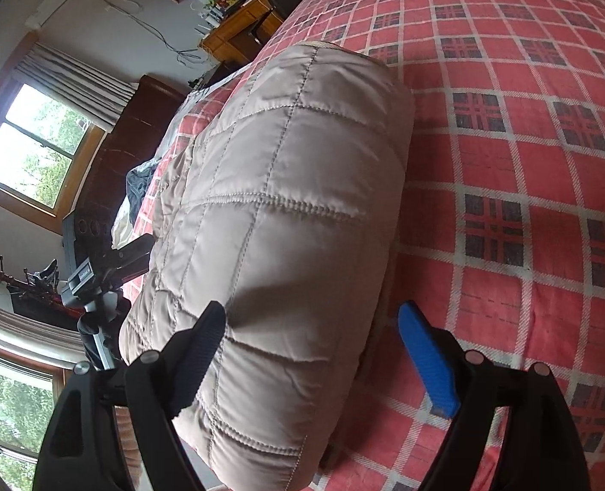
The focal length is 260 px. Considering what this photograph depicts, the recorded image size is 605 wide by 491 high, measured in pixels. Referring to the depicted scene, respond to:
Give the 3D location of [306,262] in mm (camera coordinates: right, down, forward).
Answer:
(2, 7, 112)

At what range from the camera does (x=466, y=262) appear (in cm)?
12.8

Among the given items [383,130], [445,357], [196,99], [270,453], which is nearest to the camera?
[445,357]

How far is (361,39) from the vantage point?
0.902 ft

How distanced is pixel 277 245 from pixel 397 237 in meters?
0.09

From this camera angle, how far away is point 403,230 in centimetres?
15.9

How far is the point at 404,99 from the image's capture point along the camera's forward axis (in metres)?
0.14

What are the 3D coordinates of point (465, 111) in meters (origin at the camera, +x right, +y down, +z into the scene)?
(0.124, -0.101, 0.151)

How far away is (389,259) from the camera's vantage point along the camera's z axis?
159mm

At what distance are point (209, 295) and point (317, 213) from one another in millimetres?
67

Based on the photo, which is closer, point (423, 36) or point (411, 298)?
point (411, 298)

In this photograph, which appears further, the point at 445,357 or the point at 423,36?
the point at 423,36

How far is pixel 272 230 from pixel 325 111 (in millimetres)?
67

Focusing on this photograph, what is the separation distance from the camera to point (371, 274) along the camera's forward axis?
0.13m

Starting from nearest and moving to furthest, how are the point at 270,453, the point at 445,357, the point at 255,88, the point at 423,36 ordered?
the point at 445,357 → the point at 270,453 → the point at 255,88 → the point at 423,36

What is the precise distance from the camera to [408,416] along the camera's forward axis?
0.385ft

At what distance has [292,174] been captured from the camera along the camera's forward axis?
0.12 m

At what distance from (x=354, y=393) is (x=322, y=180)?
0.13 m

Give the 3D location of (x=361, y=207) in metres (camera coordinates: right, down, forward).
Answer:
(0.027, -0.018, 0.117)

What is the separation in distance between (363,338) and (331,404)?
4.0cm

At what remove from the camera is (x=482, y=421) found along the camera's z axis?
0.04m

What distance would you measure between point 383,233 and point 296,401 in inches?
3.68

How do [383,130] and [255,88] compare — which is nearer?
[383,130]
